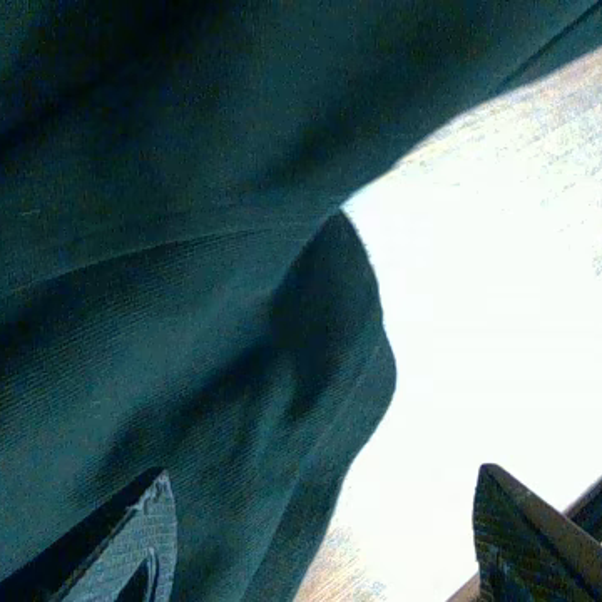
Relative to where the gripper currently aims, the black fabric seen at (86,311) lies 2.2 in to the left and 0.5 in up.
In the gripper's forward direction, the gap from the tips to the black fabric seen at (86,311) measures 1.7 in.
